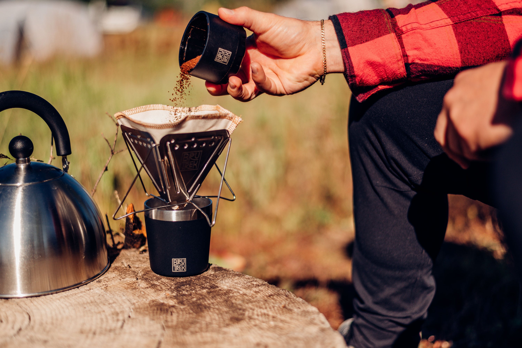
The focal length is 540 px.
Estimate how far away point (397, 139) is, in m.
0.68
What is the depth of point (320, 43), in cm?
72.3
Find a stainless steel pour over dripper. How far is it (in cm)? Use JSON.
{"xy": [178, 165], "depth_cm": 60.6}
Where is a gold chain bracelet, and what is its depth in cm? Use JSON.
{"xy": [323, 52], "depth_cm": 72.0}
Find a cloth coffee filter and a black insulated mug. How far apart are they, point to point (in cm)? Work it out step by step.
Cloth coffee filter: at (178, 120), depth ~ 56.8 cm
Black insulated mug: at (178, 237), depth ~ 61.2 cm
Offset in the image plane ~ 12.9 cm
Depth offset = 61.2 - 56.8 = 4.4 cm
Straight-line distance = sqrt(offset in the image plane**2 + depth offset**2) = sqrt(12.9**2 + 4.4**2) = 13.6 cm
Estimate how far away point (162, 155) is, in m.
0.59
